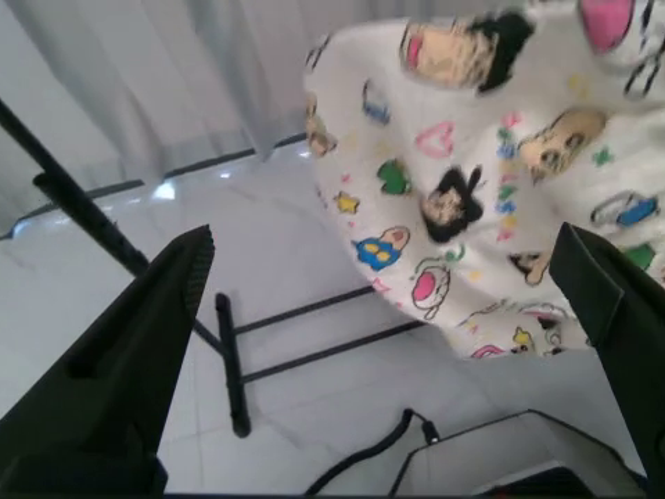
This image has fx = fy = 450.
does the point at (85, 46) sit further than 71 centimetres away from the lens
Yes
How much distance separates the camera from the point at (204, 99) in cm? Say it as you would aloud.
One hundred forty-four centimetres
What's the depth to the point at (288, 160) in cm? Say it as you would aloud.
One hundred fifty-nine centimetres
Tell me the distance from the camera to the point at (3, 51). I need it in cm. Say it as you would aloud.
One hundred seventeen centimetres
Need depth of the point at (286, 329) from the camera. I need it in cm. Say it as you would aloud.
One hundred twenty-four centimetres
Need to know if the point at (219, 309) is further from the camera than the point at (517, 438).
Yes
How far is the point at (219, 309) away from the point at (85, 46) in cm? Say it as you would aloud.
Eighty centimetres
